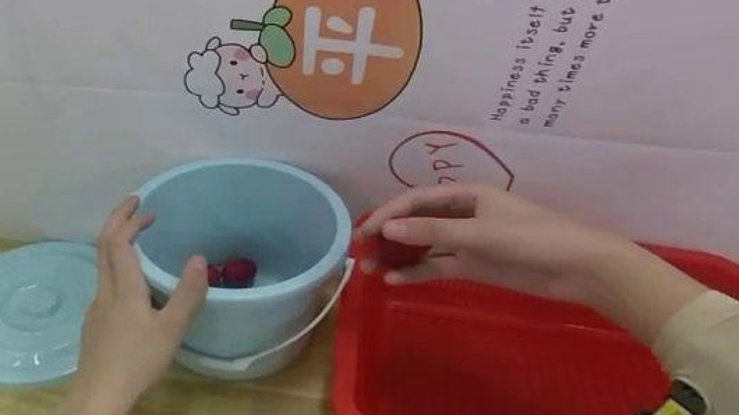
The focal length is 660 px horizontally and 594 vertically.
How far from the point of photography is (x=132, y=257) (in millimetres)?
488

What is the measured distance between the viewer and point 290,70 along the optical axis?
0.553 m

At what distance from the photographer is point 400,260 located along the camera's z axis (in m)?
0.480

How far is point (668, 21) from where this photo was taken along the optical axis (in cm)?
52.9

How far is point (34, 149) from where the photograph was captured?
613mm

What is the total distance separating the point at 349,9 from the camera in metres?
0.515

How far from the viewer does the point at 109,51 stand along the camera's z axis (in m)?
0.532

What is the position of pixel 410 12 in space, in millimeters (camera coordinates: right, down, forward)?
(31, -167, 517)

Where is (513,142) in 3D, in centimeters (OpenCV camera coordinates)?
(12.1, -6.4, 60.7)

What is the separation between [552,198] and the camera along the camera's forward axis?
0.652m

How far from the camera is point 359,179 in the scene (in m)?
0.638

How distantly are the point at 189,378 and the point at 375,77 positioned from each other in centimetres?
34.0

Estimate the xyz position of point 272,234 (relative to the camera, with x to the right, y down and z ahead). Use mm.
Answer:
(-97, 31, 666)
